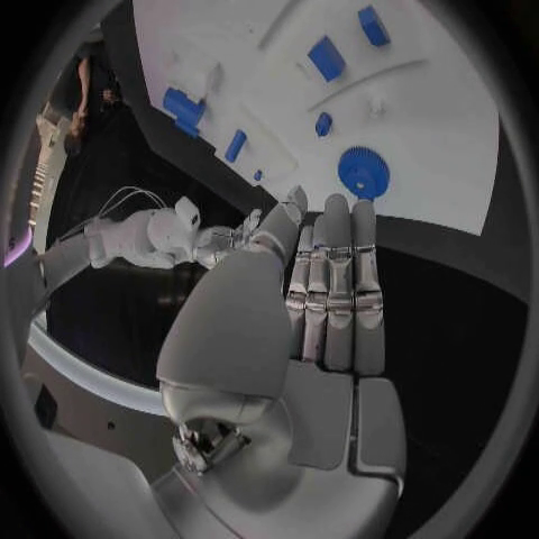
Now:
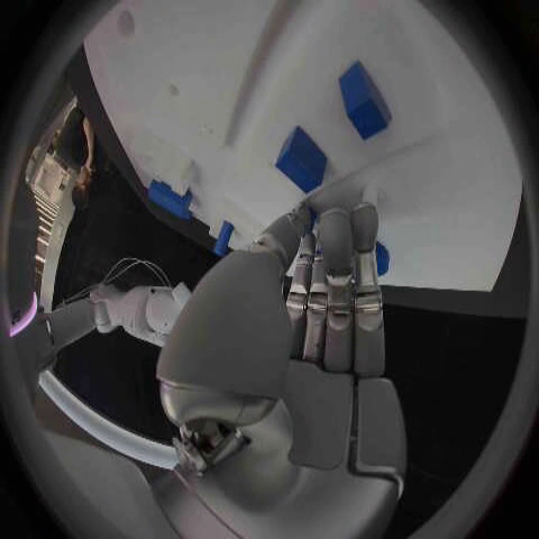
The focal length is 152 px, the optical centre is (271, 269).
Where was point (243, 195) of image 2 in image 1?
[262, 102]
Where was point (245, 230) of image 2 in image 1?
[256, 142]
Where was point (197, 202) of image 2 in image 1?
[209, 115]
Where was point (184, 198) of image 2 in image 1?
[199, 107]
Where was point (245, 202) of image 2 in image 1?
[262, 109]
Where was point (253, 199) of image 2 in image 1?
[271, 105]
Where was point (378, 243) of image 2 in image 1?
[381, 158]
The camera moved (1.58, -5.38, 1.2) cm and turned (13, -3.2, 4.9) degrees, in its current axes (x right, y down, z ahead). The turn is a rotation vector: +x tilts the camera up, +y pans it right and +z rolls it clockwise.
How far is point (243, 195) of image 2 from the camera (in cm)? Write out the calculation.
In image 1: (262, 102)
Lens distortion: too large to triangulate
Depth by eye: about 14.9 cm
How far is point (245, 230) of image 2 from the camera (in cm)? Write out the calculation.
In image 1: (256, 142)
Lens distortion: too large to triangulate
Depth by eye: about 20.2 cm
